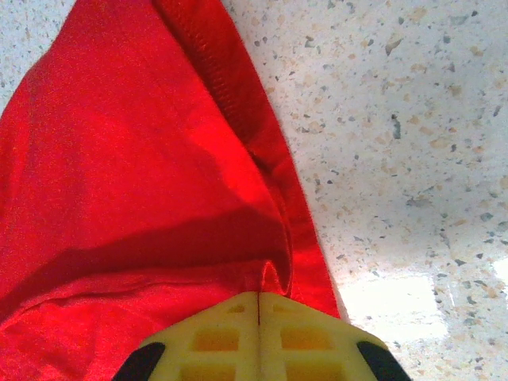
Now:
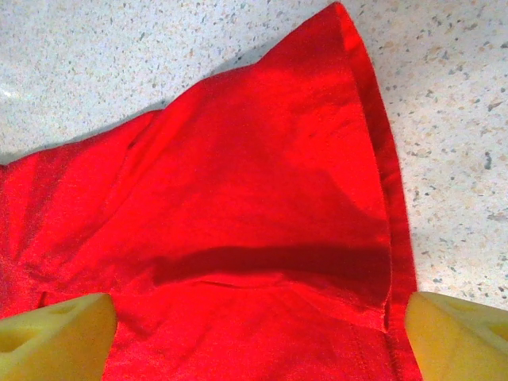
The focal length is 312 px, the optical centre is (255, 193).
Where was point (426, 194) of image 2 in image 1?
[329, 182]
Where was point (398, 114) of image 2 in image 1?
[277, 78]
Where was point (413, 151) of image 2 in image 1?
[303, 126]
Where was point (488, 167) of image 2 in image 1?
[398, 136]
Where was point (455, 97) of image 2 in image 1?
[341, 41]
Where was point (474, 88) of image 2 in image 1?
[363, 24]
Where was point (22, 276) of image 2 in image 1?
out of view
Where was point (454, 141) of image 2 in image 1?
[350, 105]
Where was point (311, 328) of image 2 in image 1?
hidden
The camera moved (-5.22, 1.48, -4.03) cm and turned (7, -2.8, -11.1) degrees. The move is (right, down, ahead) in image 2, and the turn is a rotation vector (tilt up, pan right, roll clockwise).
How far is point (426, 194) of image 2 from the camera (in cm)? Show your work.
Same point in image 1: (329, 182)
Lens distortion: small
Corrected for the turn = (329, 182) rotated by (-7, 2.8, 11.1) degrees = (343, 236)
Parallax in x = 343 - 426 = -83 px
Pixels from centre = 343 - 255 = 88 px
Depth = (focal length * move right - pixels from centre * move ahead) / parallax = (312 * (-5.22) - 88 * (-4.03)) / (-83) = (-1628.64 - (-354.64)) / (-83) = -1274 / (-83) = 15.3 cm
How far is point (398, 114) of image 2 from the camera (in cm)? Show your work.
Same point in image 1: (277, 78)
Lens distortion: small
Corrected for the turn = (277, 78) rotated by (-7, 2.8, 11.1) degrees = (309, 126)
Parallax in x = 309 - 398 = -89 px
Pixels from centre = 309 - 255 = 54 px
Depth = (focal length * move right - pixels from centre * move ahead) / parallax = (312 * (-5.22) - 54 * (-4.03)) / (-89) = (-1628.64 - (-217.62)) / (-89) = -1411.02 / (-89) = 15.9 cm
